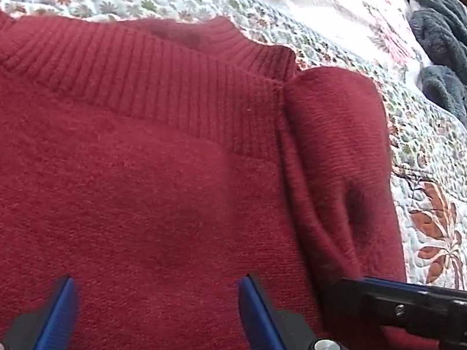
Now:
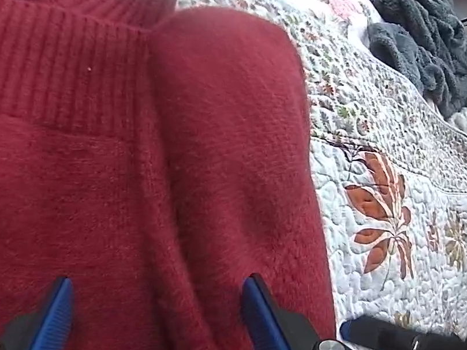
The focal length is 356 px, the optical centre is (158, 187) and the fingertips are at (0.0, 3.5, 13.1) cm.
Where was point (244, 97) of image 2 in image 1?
[353, 136]
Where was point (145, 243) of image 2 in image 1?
[299, 235]
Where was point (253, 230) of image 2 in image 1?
[354, 228]
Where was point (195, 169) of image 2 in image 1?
[324, 184]
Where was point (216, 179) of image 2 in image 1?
[338, 192]
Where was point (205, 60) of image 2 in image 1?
[326, 109]
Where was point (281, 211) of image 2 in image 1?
[373, 217]
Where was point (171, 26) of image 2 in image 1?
[301, 82]
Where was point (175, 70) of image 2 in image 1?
[307, 115]
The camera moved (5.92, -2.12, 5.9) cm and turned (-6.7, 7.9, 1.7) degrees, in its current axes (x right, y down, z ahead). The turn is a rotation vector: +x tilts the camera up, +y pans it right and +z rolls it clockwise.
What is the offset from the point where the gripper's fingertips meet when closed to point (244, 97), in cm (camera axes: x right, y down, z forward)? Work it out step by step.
Match in image 1: (353, 136)
Lens distortion: too large to triangulate
Depth ~ 15.2 cm
Right of the camera ~ 3.9 cm
Down from the camera ~ -4.0 cm
Offset = (right, down, depth) - fingertips = (3.9, -4.0, 15.2) - (0.0, 3.5, 13.1) = (3.9, -7.5, 2.1) cm
If I closed now, would that point be between the fingertips? no
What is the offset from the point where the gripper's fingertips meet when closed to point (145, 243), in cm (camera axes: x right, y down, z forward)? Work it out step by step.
Match in image 1: (299, 235)
Lens distortion: too large to triangulate
Depth ~ 13.7 cm
Right of the camera = (x - centre x) * depth / focal length = (145 - 158) * 13.7 / 356 = -0.5 cm
Down from the camera = (y - centre y) * depth / focal length = (243 - 187) * 13.7 / 356 = 2.2 cm
Offset = (right, down, depth) - fingertips = (-0.5, 2.2, 13.7) - (0.0, 3.5, 13.1) = (-0.5, -1.3, 0.6) cm
If I closed now, would that point be between the fingertips? maybe
